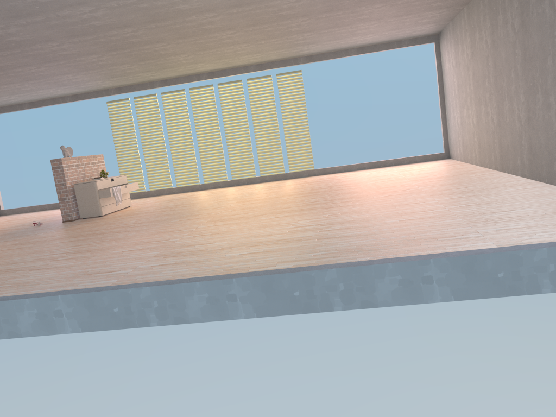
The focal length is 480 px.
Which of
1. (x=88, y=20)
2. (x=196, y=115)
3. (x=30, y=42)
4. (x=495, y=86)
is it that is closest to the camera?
(x=88, y=20)

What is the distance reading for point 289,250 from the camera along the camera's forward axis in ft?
12.3

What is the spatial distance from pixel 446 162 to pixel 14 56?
734 cm

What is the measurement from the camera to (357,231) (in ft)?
13.4

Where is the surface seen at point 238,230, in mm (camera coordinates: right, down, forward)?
(-409, 225, 4935)

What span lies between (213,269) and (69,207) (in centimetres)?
547

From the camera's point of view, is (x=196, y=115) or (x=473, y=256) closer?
(x=473, y=256)

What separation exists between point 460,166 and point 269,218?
13.5ft

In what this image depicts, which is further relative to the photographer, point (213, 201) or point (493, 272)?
point (213, 201)

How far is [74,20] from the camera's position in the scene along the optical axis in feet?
17.5

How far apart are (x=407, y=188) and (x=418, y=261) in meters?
3.94

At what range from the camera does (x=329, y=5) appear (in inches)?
244

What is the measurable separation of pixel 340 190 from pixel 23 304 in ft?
16.2

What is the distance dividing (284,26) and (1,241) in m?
5.02

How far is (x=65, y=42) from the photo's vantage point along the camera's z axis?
6203mm

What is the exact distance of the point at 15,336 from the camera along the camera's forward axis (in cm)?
289

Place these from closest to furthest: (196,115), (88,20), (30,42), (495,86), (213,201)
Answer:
1. (88,20)
2. (30,42)
3. (495,86)
4. (213,201)
5. (196,115)

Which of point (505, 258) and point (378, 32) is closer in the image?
point (505, 258)

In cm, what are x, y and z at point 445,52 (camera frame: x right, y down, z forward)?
(317, -294, 911)

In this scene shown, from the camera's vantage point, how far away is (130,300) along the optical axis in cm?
275

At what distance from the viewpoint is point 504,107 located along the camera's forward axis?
6180 mm

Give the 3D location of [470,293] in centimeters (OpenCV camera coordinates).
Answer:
(99, 44, 248)

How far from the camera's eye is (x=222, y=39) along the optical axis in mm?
7298
